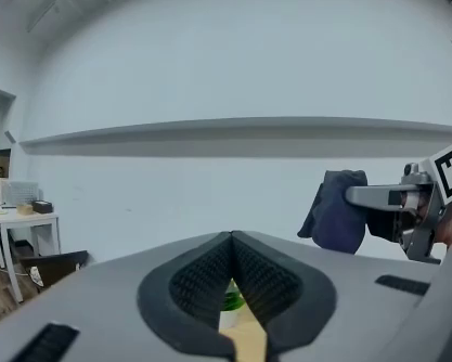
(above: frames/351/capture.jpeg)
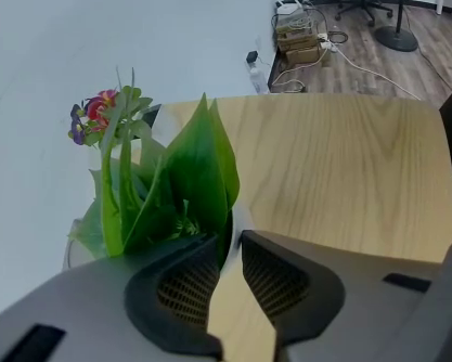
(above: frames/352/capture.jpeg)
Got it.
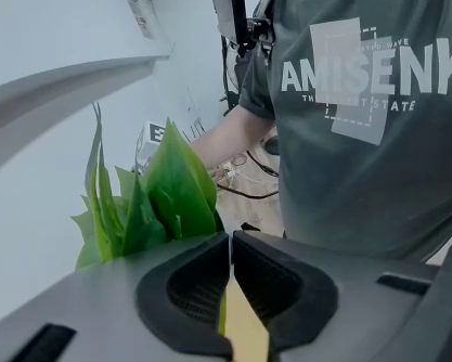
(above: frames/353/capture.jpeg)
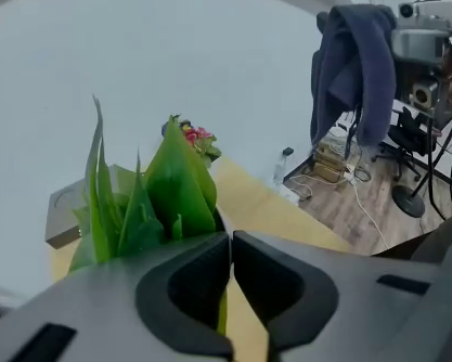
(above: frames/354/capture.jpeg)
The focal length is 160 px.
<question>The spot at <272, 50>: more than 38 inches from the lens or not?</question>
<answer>No.</answer>
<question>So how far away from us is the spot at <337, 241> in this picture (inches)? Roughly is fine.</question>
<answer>Around 13 inches.</answer>
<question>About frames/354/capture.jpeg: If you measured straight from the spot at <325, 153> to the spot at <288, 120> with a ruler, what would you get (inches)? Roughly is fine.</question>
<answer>Around 30 inches.</answer>
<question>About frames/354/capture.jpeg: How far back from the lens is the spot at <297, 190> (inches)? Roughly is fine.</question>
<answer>Around 57 inches.</answer>
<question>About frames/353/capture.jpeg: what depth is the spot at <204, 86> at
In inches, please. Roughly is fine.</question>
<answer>Around 85 inches.</answer>
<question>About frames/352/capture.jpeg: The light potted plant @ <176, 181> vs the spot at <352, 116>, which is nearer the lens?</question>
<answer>The light potted plant @ <176, 181>.</answer>
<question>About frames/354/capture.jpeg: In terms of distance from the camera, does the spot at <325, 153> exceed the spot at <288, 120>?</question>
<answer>Yes.</answer>
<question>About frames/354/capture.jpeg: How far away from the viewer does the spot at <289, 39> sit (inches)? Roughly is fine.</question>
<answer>Around 24 inches.</answer>
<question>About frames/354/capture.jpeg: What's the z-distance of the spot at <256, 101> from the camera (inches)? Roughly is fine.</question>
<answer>Around 28 inches.</answer>
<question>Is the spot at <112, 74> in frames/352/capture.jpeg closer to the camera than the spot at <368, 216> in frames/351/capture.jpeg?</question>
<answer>No.</answer>
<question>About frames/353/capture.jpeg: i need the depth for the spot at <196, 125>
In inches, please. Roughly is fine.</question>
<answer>Around 87 inches.</answer>
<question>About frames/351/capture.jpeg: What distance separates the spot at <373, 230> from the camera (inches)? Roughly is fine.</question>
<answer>Around 9 inches.</answer>
